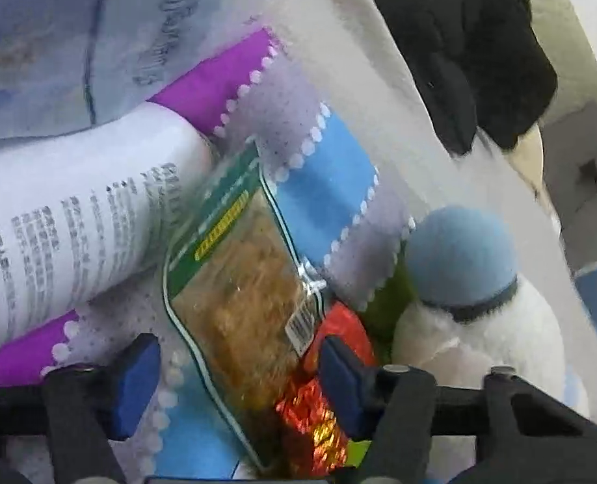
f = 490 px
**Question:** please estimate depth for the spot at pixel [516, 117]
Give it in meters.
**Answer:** 0.655

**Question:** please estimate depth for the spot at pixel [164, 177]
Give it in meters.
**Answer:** 0.137

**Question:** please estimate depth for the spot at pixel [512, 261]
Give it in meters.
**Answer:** 0.254

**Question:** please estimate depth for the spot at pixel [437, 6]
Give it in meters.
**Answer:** 0.431

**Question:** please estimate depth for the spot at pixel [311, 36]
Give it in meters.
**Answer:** 0.272

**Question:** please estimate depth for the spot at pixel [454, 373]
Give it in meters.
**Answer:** 0.241

